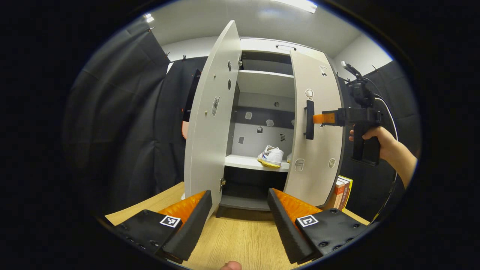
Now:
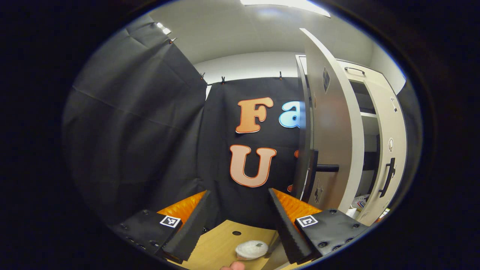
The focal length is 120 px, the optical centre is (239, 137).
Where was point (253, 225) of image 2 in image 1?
hidden
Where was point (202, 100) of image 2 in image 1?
[163, 74]
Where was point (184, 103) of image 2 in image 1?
[148, 76]
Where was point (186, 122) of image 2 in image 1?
[147, 92]
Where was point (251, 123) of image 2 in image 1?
hidden
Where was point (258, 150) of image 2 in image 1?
hidden
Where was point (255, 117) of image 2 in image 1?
hidden
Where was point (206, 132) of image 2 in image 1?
[163, 101]
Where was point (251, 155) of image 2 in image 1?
hidden
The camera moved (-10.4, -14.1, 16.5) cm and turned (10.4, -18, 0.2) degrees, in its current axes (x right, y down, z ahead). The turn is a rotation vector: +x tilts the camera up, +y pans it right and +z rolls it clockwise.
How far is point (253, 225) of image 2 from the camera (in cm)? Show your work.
In image 1: hidden, so can't triangulate
Estimated depth ≈ 68.4 cm
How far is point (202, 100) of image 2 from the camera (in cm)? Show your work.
In image 1: (163, 74)
Lens distortion: too large to triangulate
Estimated depth ≈ 93.6 cm
